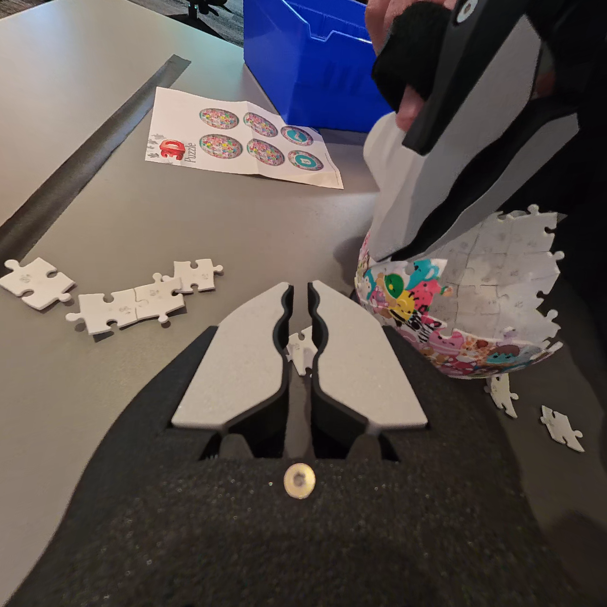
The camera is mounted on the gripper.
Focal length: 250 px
Tell which is farther away: the spot at 189,379 or the bench @ 229,229.

the bench @ 229,229

what is distance of the half-built puzzle ball @ 476,295 to the camera
Give it in metres.

around 0.199 m

Compare the depth of the spot at 38,314 and the spot at 103,193. Which is farther?

the spot at 103,193

